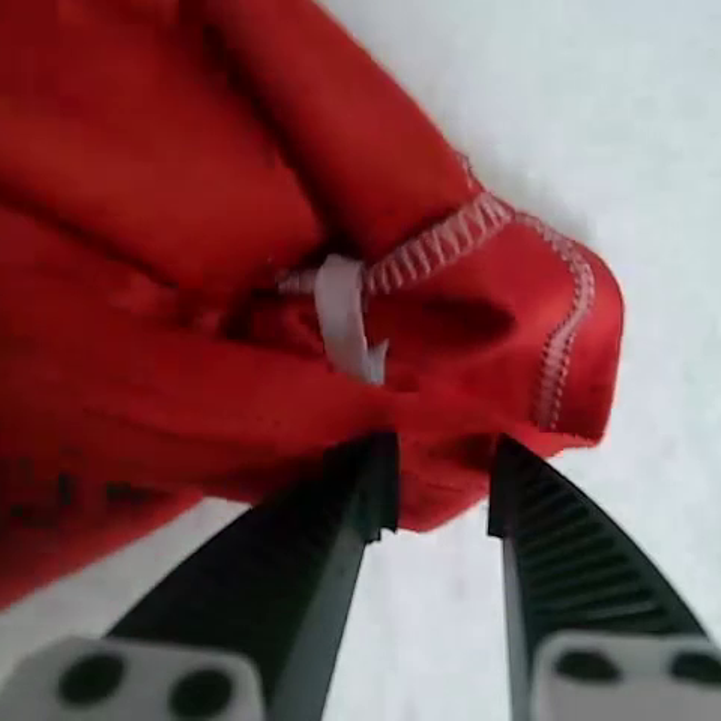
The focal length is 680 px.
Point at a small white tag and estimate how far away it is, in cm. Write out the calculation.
Pixel: (340, 319)
Endpoints: (327, 258), (367, 381)
Apparent span = √((367 - 327)² + (381 - 258)²) = 129 px
True span ≈ 2.4 cm
Depth = focal length · true span / apparent span = 680 · 2.4 / 129 = 12.7 cm
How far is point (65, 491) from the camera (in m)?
0.132
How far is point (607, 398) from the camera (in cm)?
14.4
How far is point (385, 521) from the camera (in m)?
0.126
